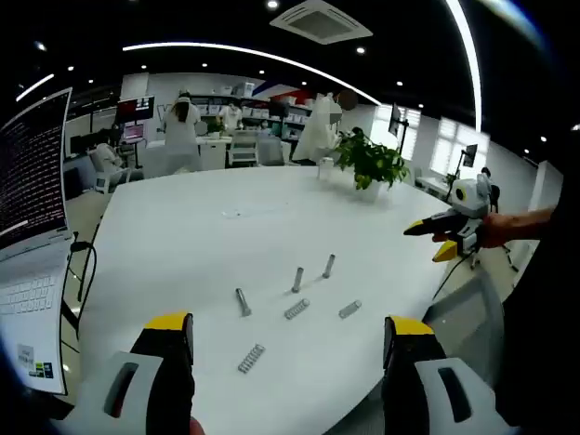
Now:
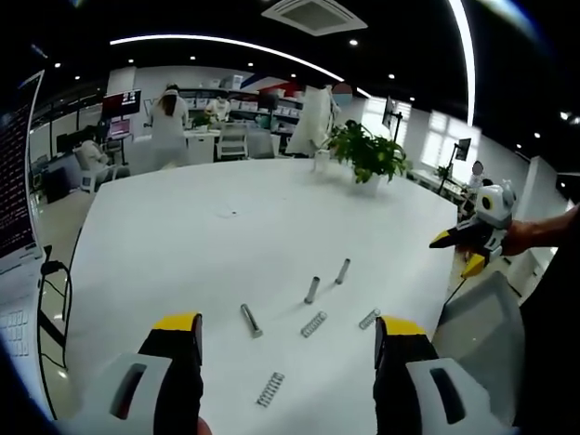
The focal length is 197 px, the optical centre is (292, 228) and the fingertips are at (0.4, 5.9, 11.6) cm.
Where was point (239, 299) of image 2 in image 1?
[234, 285]
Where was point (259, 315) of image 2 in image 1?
[250, 299]
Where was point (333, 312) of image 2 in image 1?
[316, 301]
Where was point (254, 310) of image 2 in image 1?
[246, 294]
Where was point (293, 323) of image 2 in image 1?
[278, 307]
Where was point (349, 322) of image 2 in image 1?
[331, 310]
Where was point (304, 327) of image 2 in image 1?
[287, 311]
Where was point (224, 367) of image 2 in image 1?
[215, 339]
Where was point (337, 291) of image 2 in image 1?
[323, 283]
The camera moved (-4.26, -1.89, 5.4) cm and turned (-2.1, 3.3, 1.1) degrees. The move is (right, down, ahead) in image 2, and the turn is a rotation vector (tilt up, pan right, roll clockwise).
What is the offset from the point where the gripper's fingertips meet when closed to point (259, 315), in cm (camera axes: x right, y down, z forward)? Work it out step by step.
In image 1: (250, 299)
Lens distortion: too large to triangulate
Estimated depth ≈ 28.6 cm
Right of the camera ≈ -5.1 cm
Down from the camera ≈ 13.7 cm
Offset = (right, down, depth) − fingertips = (-5.1, 13.7, 28.6) − (0.4, 5.9, 11.6) = (-5.5, 7.8, 17.0) cm
Would the fingertips close on that exact spot? no
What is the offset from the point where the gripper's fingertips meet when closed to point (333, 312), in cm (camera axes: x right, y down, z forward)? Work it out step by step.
In image 1: (316, 301)
Lens distortion: too large to triangulate
Estimated depth ≈ 31.1 cm
Right of the camera ≈ 7.0 cm
Down from the camera ≈ 14.5 cm
Offset = (right, down, depth) − fingertips = (7.0, 14.5, 31.1) − (0.4, 5.9, 11.6) = (6.6, 8.6, 19.5) cm
Would the fingertips close on that exact spot? no
